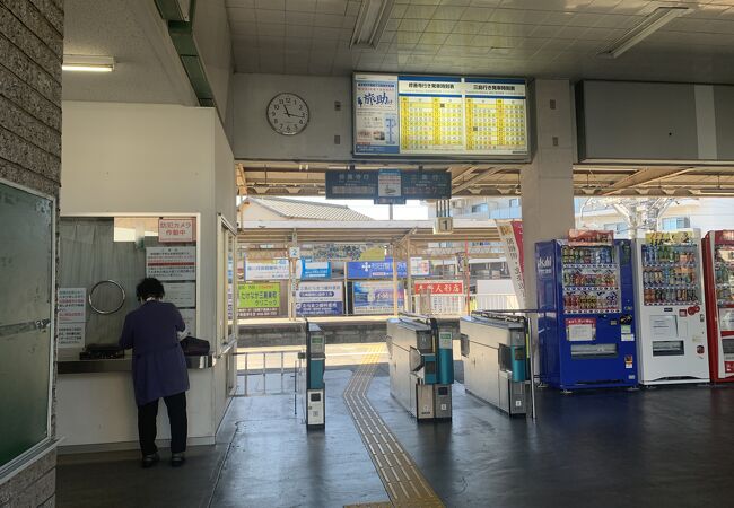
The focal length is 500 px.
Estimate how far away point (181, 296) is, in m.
4.828
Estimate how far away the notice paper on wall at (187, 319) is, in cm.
483.6
